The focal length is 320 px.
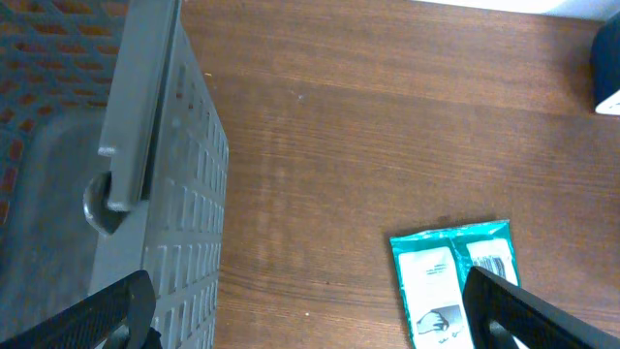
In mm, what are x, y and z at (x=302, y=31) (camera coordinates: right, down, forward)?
(-13, -202, 441)

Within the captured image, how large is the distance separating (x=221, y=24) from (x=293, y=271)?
0.352 meters

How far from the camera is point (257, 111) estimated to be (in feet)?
1.359

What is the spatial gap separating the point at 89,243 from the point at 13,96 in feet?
0.552

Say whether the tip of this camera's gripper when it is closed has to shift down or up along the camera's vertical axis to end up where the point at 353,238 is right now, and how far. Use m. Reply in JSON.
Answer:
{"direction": "down", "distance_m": 0.043}

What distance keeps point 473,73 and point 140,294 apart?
462 millimetres

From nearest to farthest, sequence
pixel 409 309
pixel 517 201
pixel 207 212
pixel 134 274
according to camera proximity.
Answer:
pixel 134 274 → pixel 207 212 → pixel 409 309 → pixel 517 201

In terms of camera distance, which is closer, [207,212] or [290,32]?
[207,212]

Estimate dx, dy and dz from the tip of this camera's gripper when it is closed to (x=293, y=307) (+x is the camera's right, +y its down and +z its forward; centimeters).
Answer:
(-2.1, 11.9, 26.5)

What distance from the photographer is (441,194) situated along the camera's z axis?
0.388m

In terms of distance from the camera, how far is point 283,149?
1.320 feet

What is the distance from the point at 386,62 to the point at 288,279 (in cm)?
31.1

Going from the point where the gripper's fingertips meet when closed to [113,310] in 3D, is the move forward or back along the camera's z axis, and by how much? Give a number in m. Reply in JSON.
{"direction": "back", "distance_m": 0.019}

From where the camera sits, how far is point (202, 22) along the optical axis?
0.445 meters

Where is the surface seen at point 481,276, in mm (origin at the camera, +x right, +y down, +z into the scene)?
(48, 28, 87)

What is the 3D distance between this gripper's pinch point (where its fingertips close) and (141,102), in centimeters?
9.6

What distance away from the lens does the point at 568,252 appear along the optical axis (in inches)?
14.65

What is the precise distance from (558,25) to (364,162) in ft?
1.124

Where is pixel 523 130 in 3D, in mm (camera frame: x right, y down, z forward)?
(276, -58, 406)

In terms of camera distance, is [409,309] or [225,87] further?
[225,87]

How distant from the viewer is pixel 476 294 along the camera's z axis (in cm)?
8.9

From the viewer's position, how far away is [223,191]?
1.195 ft

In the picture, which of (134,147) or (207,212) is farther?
(207,212)

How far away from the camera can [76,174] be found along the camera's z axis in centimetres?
36.0

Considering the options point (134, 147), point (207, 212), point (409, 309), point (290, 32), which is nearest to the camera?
point (134, 147)

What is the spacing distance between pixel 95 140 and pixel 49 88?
68 mm

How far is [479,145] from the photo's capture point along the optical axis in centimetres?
40.2
